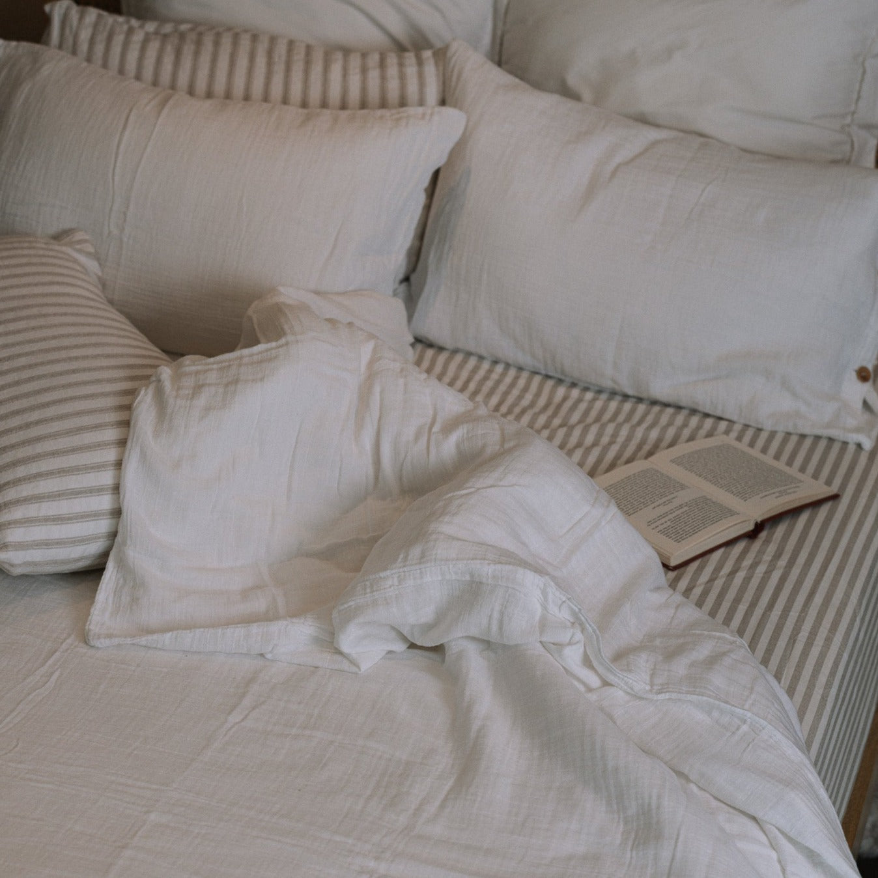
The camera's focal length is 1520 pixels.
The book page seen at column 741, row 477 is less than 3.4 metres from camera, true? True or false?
True.
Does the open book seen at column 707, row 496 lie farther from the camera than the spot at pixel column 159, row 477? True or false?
True.
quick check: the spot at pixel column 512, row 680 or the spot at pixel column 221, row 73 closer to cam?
The spot at pixel column 512, row 680.
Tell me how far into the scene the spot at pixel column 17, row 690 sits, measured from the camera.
1.45 metres.
